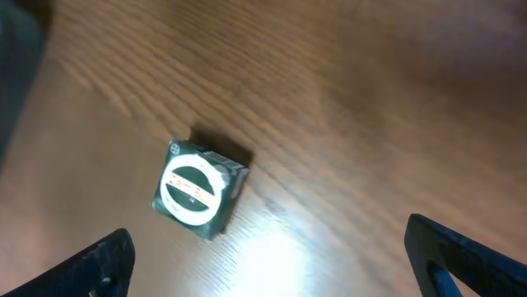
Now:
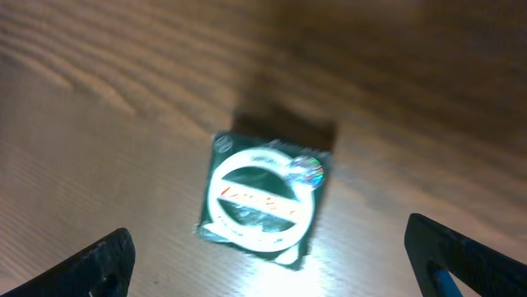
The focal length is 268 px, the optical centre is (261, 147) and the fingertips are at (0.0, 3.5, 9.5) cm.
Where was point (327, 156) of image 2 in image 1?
[239, 168]
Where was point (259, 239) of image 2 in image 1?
[187, 215]
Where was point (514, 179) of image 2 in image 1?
[353, 204]
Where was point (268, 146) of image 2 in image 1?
[201, 154]
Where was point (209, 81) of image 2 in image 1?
[180, 102]
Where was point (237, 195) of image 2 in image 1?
[179, 184]
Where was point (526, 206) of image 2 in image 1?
[357, 223]
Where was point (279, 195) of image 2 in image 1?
[203, 188]
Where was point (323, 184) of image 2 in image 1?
[230, 186]
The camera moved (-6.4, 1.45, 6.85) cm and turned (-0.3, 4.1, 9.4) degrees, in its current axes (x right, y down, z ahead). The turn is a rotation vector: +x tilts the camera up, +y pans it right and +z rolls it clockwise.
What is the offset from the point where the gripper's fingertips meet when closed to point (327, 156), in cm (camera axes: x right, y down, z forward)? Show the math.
In image 1: (239, 168)
Lens distortion: small
With the camera's turn undone = (239, 168) rotated by (0.3, -4.1, -9.4) degrees = (223, 172)
Parallax in x = 223 − 327 = -104 px
Pixels from centre = 223 − 261 = -38 px
Depth = (focal length × move right − pixels from centre × move ahead) ÷ parallax = (268 × (-6.4) − (-38) × 6.85) ÷ (-104) = (-1715.2 − (-260.3)) ÷ (-104) = -1454.9 ÷ (-104) = 14.0 cm
Right of the camera = (x − centre x) × depth ÷ focal length = (327 − 261) × 14.0 ÷ 268 = 3.4 cm
Down from the camera = (y − centre y) × depth ÷ focal length = (156 − 147) × 14.0 ÷ 268 = 0.5 cm
Offset = (right, down, depth) − fingertips = (3.4, 0.5, 14.0) − (0.0, 3.5, 9.5) = (3.4, -3.0, 4.5) cm
Between the fingers? no
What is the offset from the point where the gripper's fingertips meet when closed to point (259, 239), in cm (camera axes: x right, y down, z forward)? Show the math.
In image 1: (187, 215)
Lens distortion: small
With the camera's turn undone = (187, 215) rotated by (0.3, -4.1, -9.4) degrees = (178, 228)
Parallax in x = 178 − 259 = -81 px
Pixels from centre = 178 − 261 = -83 px
Depth = (focal length × move right − pixels from centre × move ahead) ÷ parallax = (268 × (-6.4) − (-83) × 6.85) ÷ (-81) = (-1715.2 − (-568.55)) ÷ (-81) = -1146.65 ÷ (-81) = 14.2 cm
Right of the camera = (x − centre x) × depth ÷ focal length = (259 − 261) × 14.2 ÷ 268 = -0.1 cm
Down from the camera = (y − centre y) × depth ÷ focal length = (239 − 147) × 14.2 ÷ 268 = 4.9 cm
Offset = (right, down, depth) − fingertips = (-0.1, 4.9, 14.2) − (0.0, 3.5, 9.5) = (-0.1, 1.4, 4.7) cm
Between the fingers? no
